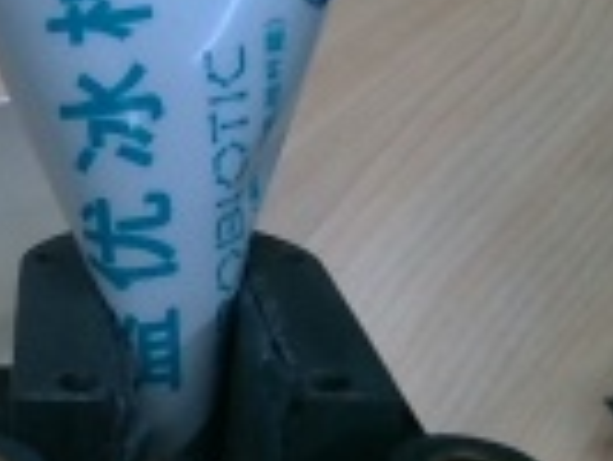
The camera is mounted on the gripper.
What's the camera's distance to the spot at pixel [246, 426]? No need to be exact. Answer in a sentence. I'd estimate 9 cm.
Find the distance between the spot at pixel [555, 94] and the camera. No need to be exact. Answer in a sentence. The spot at pixel [555, 94] sits about 39 cm away.
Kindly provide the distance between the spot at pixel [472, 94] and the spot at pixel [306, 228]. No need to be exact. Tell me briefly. approx 9 cm
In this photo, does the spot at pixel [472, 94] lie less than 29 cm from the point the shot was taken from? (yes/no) no
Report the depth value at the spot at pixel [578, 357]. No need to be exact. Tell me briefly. 33 cm or so.
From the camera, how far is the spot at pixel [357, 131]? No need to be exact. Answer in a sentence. I'd say 36 cm.
